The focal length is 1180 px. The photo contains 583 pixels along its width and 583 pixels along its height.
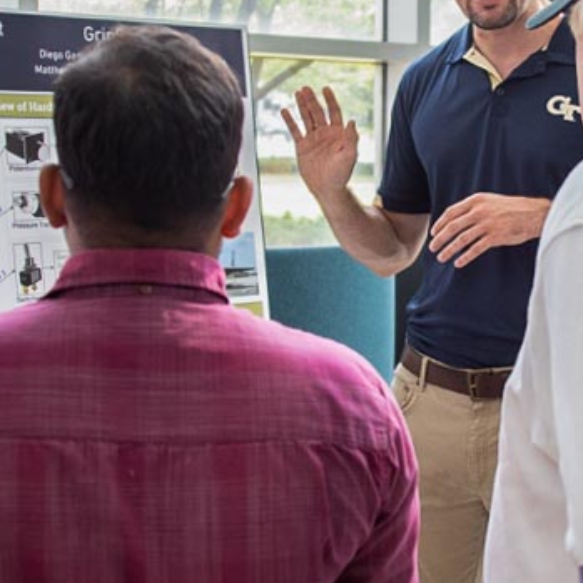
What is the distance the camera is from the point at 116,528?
1.02m

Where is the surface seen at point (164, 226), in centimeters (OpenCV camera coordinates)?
(-12, -6, 108)

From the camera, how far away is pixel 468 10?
237 cm

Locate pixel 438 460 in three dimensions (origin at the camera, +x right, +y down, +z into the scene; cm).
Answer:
(27, 31, 225)

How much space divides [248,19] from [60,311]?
3.04 metres

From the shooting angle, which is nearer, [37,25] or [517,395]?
[517,395]

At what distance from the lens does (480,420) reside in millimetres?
2201

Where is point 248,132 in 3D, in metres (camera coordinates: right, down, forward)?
(-0.09, -0.35, 2.56)

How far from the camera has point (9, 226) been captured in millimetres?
2245

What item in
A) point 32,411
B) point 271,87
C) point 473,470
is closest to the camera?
point 32,411

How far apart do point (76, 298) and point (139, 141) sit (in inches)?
6.1

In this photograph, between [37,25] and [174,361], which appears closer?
[174,361]

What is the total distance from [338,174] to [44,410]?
146 cm

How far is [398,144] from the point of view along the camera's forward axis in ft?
8.19

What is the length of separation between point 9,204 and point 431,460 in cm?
94

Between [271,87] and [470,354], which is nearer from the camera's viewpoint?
[470,354]

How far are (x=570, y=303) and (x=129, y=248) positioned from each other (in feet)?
1.29

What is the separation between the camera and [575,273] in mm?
1026

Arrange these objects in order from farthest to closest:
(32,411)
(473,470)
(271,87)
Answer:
(271,87) > (473,470) > (32,411)

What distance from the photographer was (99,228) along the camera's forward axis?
3.54 feet

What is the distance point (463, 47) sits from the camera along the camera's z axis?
7.90ft

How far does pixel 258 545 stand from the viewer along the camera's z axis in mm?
1059

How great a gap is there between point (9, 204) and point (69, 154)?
123 cm
